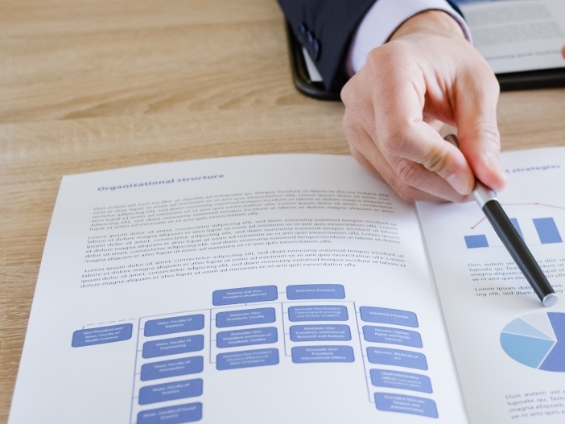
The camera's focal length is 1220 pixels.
[request] Jaw opening for the black pen at (x=514, y=244)? In inches, please. Just the number.
[reply] 0.5
